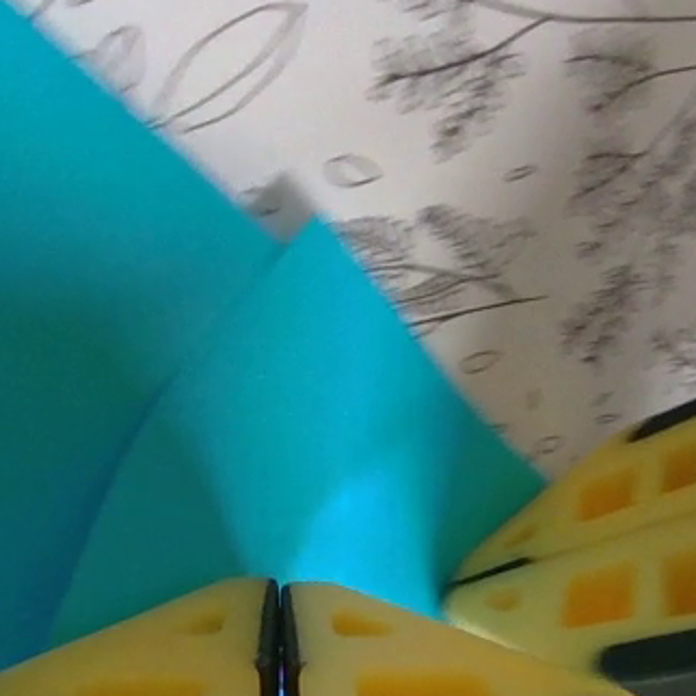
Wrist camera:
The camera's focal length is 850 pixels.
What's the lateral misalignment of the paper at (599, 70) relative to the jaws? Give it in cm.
Seen from the wrist camera, the paper at (599, 70) is offset from the fingertips by 4.7 centimeters right.
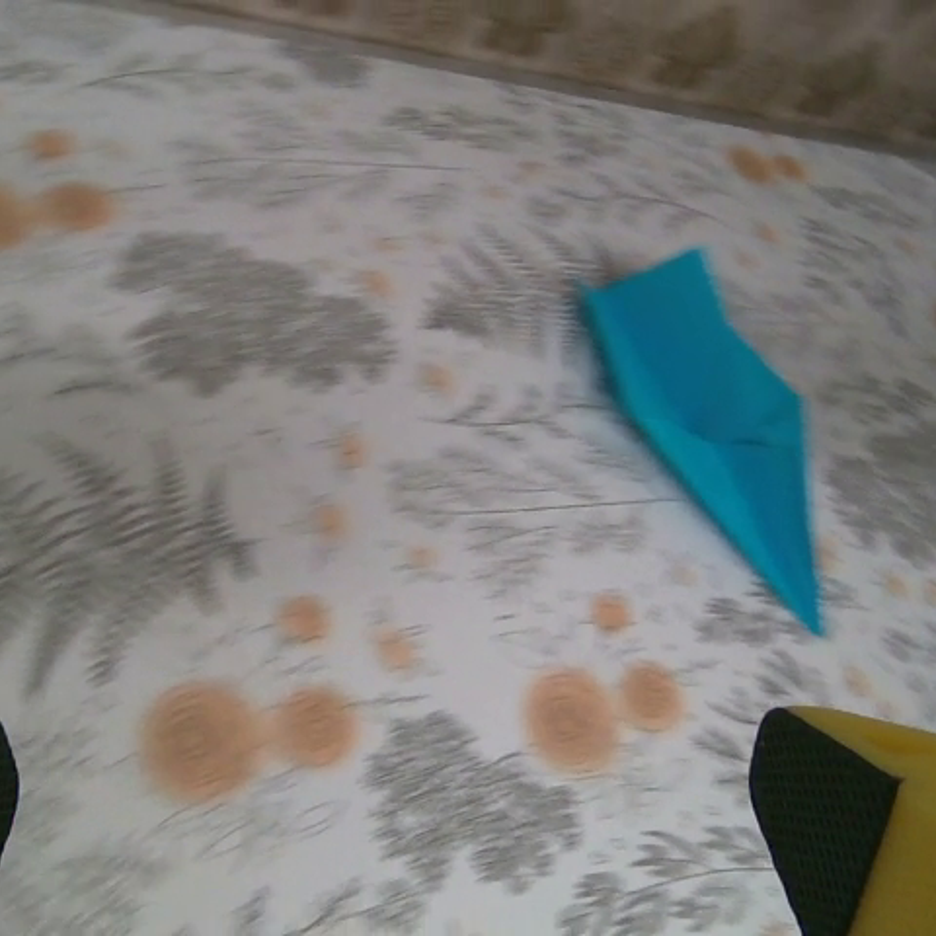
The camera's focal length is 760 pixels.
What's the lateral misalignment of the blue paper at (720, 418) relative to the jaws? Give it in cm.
Seen from the wrist camera, the blue paper at (720, 418) is offset from the fingertips by 17.9 centimeters right.
